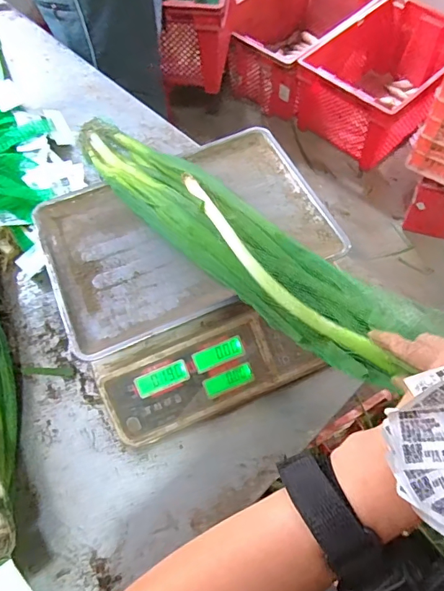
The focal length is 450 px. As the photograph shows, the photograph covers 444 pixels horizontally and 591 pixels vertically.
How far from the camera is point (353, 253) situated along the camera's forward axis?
1.68 m

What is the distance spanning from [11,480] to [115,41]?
977 millimetres

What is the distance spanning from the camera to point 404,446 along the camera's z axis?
222mm

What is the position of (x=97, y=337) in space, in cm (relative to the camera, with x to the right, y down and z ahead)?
(-13.8, 4.6, 49.8)

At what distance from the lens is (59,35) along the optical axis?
109.2 cm

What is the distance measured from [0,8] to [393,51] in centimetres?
170.3

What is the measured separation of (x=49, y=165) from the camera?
725mm

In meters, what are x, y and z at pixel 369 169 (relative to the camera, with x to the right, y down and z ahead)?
(0.609, -0.519, 1.848)

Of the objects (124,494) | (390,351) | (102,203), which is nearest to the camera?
(390,351)

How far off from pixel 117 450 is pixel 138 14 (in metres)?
0.98

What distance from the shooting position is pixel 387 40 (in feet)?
6.55

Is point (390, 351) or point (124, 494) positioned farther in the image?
point (124, 494)

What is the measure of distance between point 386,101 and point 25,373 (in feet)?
6.37

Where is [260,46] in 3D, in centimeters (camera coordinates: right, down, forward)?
(15.3, -98.1, 176.9)

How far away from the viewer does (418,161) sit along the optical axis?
1378 mm

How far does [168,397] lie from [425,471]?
0.35 meters

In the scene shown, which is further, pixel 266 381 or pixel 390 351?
pixel 266 381

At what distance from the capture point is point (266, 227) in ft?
1.50

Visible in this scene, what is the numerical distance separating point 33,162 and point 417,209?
1.35m

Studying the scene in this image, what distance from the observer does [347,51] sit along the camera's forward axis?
2.04 metres

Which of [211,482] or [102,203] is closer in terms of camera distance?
[211,482]

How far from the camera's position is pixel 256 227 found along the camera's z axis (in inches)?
18.00

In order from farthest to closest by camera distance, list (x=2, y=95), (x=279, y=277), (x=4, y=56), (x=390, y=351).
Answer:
(x=4, y=56) > (x=2, y=95) > (x=279, y=277) > (x=390, y=351)
